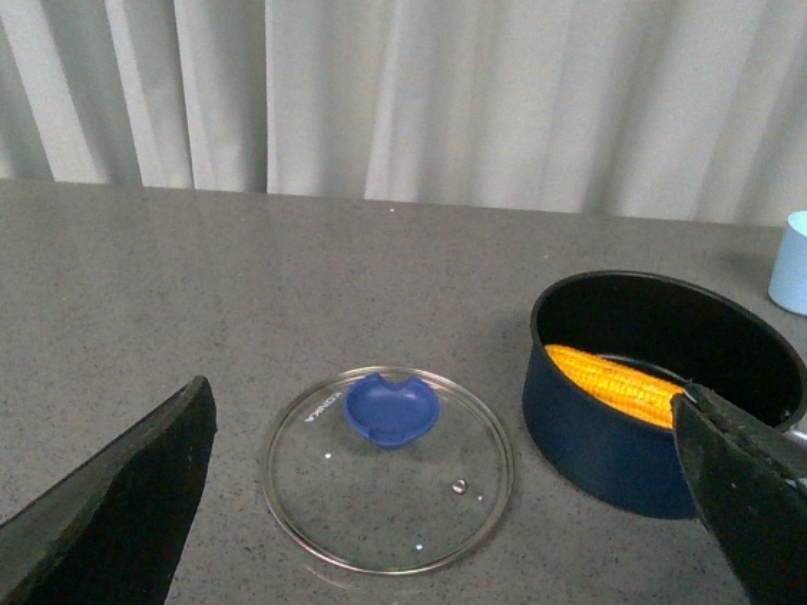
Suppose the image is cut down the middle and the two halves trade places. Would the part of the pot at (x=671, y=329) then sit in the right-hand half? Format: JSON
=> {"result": "no"}
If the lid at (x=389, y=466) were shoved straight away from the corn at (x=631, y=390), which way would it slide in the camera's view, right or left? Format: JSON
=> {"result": "left"}
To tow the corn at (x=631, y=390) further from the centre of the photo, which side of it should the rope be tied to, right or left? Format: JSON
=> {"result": "right"}
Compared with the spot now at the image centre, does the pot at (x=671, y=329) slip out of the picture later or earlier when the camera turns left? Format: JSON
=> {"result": "earlier"}
